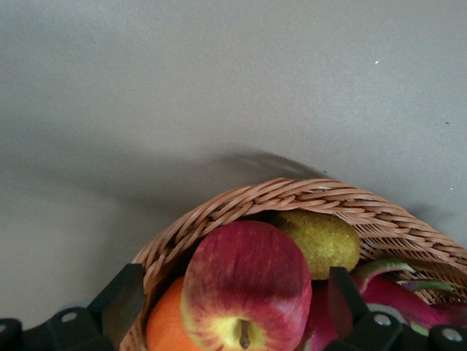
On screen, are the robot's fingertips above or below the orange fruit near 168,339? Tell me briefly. In the camera image, the robot's fingertips are above the orange fruit near 168,339.
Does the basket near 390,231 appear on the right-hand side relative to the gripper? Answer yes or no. yes
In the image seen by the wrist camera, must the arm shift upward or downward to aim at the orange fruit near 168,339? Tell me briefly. Down, in the image.
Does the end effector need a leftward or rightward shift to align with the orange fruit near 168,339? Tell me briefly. Left, as far as I can tell.
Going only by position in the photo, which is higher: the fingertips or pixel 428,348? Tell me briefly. In the photo, the fingertips appear higher than pixel 428,348.
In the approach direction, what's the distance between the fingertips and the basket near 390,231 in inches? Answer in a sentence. It's 2.1 in.
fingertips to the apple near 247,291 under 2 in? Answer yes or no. yes
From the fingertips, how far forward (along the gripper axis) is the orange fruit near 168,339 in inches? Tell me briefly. Approx. 0.9 in.
